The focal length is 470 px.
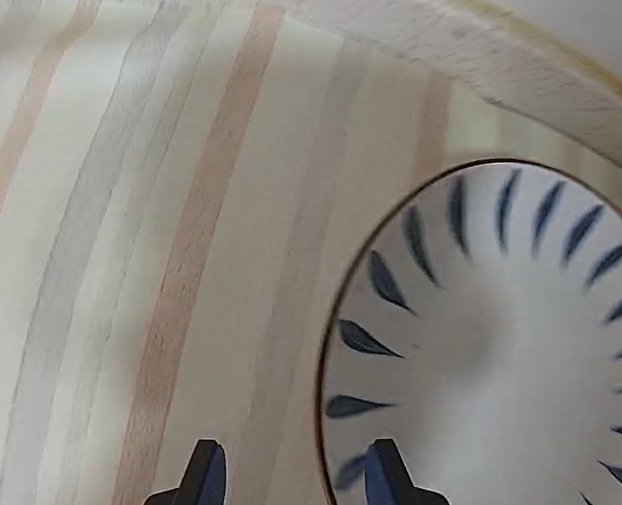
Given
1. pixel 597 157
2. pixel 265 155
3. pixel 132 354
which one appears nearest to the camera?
pixel 132 354

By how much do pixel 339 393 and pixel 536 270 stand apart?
0.087m

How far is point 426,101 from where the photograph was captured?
17.3cm

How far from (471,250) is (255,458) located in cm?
9.6

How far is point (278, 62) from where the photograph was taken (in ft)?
0.538

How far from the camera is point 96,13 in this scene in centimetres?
15.8

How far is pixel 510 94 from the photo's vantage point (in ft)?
0.618

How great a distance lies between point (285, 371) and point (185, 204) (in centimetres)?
5.8

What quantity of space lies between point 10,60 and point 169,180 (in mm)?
89

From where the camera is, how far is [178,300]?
0.420 feet

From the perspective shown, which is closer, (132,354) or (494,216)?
(132,354)

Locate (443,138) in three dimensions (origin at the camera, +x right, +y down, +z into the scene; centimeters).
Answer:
(4.9, -4.4, 16.9)

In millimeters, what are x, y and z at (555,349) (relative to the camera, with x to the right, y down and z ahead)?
(89, 32, 152)

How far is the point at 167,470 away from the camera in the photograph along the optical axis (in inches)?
4.42

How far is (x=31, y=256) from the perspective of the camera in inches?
4.81

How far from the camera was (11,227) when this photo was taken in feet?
0.406

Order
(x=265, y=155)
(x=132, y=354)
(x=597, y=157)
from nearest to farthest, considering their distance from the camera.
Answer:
(x=132, y=354)
(x=265, y=155)
(x=597, y=157)

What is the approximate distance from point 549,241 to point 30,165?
0.184 meters

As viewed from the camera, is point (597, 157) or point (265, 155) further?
point (597, 157)

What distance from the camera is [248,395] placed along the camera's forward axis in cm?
12.4

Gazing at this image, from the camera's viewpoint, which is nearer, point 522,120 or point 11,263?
point 11,263

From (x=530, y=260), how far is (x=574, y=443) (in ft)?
0.229

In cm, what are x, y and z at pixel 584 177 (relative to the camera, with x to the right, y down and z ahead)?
(12.1, -3.8, 18.3)
